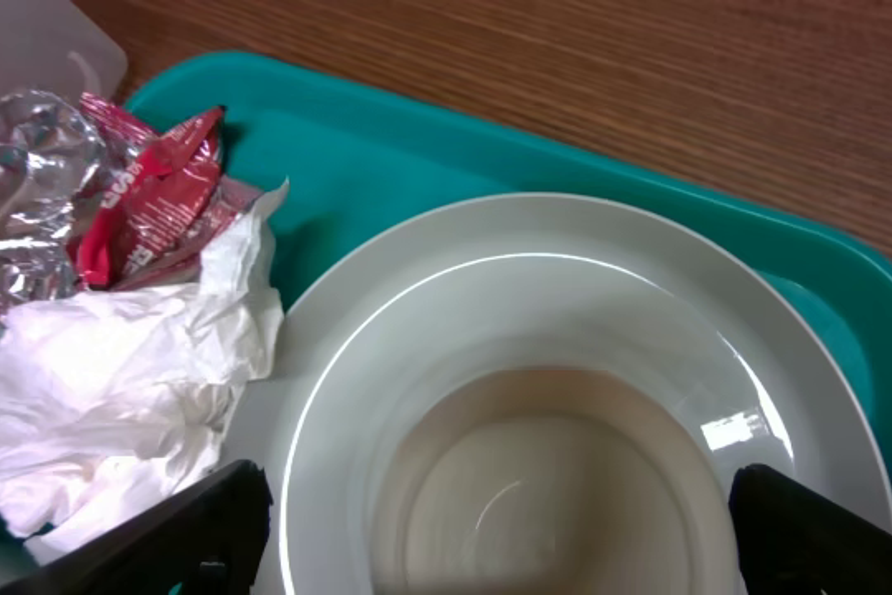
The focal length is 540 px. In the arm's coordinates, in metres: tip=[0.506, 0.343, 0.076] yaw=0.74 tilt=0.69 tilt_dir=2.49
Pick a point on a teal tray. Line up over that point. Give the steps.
Teal tray: pixel (382, 156)
Spot straight below the gripper: (531, 467)
Gap right in the image ≈ -0.057 m
Gap up in the image ≈ 0.111 m
Image right, in the arm's axes = (cos(yaw), sin(yaw)) = (cos(0.74), sin(0.74)) = (0.738, 0.674)
Image up, in the arm's axes = (-sin(yaw), cos(yaw)) = (-0.674, 0.738)
Move = gap right × image right + gap up × image up = -0.057 × (0.738, 0.674) + 0.111 × (-0.674, 0.738) = (-0.117, 0.044) m
Target = tip + move = (0.506, 0.343) + (-0.117, 0.044) = (0.389, 0.387) m
Distance to move = √((-0.117)² + 0.044²) = 0.125 m
Lined up already (within 0.02 m)? 0.125 ≥ 0.02, so no
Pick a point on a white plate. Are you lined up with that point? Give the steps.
White plate: pixel (519, 280)
Spot straight below the gripper: (531, 467)
Gap right in the image ≈ -0.003 m
Gap up in the image ≈ 0.060 m
Image right, in the arm's axes = (cos(yaw), sin(yaw)) = (cos(0.74), sin(0.74)) = (0.738, 0.674)
Image up, in the arm's axes = (-sin(yaw), cos(yaw)) = (-0.674, 0.738)
Move = gap right × image right + gap up × image up = -0.003 × (0.738, 0.674) + 0.060 × (-0.674, 0.738) = (-0.043, 0.042) m
Target = tip + move = (0.506, 0.343) + (-0.043, 0.042) = (0.463, 0.385) m
Distance to move = √((-0.043)² + 0.042²) = 0.060 m
Lined up (within 0.02 m)? 0.060 ≥ 0.02, so no
